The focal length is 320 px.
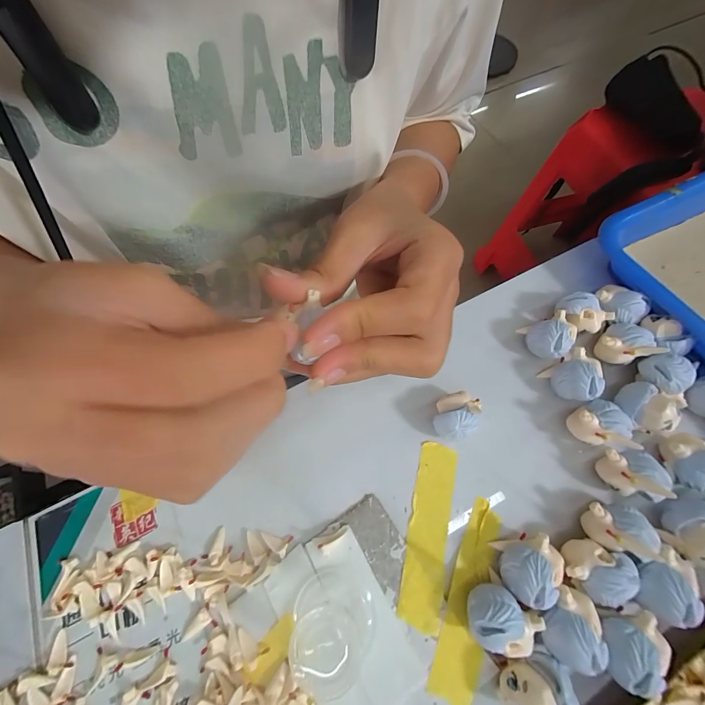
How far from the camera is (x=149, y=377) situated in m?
0.076

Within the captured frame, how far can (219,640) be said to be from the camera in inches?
5.80

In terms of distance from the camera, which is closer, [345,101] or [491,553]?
[491,553]

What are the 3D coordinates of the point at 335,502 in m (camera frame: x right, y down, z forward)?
(-0.009, 0.081, 0.173)

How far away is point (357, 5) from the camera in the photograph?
0.161 m

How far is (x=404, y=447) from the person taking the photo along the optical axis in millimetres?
181

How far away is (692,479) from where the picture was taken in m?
0.158

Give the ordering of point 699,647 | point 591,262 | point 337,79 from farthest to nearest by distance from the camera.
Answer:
point 591,262, point 337,79, point 699,647

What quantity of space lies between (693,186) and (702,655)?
264 mm

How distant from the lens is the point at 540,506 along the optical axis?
6.66 inches

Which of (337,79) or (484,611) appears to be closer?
(484,611)

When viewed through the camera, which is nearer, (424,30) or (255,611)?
(255,611)

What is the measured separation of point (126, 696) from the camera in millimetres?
140

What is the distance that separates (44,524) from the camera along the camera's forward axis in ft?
0.569

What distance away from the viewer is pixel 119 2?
0.431 feet

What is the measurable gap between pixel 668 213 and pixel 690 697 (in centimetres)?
26.3

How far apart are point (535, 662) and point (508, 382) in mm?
128

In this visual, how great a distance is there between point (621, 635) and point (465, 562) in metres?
0.063

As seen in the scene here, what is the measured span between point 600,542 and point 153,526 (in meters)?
0.220

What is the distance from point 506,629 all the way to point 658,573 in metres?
0.072

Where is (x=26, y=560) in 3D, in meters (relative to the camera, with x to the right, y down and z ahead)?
(-0.167, 0.107, 0.165)

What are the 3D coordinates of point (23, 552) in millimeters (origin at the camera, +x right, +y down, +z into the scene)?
(-169, 103, 166)

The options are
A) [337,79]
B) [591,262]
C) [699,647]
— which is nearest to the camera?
[699,647]
